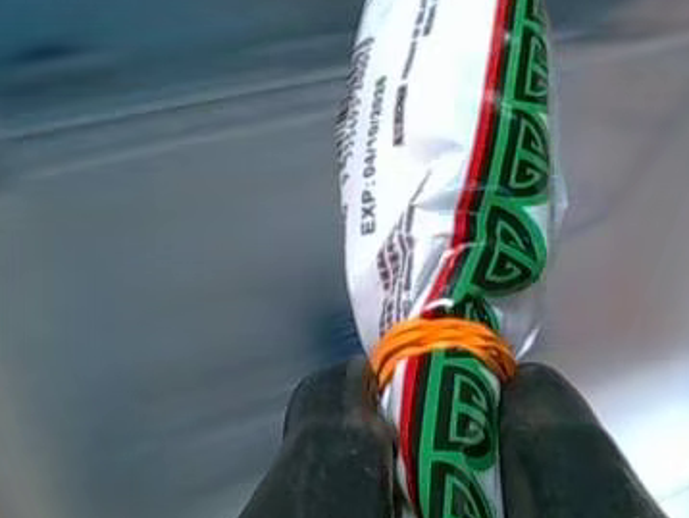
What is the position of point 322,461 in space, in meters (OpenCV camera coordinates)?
(-0.002, 0.018, 0.070)

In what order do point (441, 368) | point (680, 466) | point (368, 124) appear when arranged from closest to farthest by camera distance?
1. point (441, 368)
2. point (368, 124)
3. point (680, 466)

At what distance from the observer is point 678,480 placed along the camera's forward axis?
1.203 ft

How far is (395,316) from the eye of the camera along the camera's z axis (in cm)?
9.3

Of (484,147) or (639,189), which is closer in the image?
(484,147)

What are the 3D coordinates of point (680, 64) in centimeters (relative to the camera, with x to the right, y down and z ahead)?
(18.1, -10.4, 42.3)

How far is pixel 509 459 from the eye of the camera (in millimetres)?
72

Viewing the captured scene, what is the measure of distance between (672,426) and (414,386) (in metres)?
0.374

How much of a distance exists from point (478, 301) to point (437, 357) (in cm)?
1.3

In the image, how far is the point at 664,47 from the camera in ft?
1.390

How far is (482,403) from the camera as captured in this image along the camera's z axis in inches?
3.01

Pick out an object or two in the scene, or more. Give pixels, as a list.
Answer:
- orange rubber band (439, 334)

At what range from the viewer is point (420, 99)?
102 millimetres

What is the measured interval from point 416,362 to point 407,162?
0.030 m

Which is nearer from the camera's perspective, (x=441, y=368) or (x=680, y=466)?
(x=441, y=368)

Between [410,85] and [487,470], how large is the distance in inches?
2.11

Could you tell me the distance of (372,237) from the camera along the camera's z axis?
101 millimetres

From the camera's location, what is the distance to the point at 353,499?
6.6 centimetres
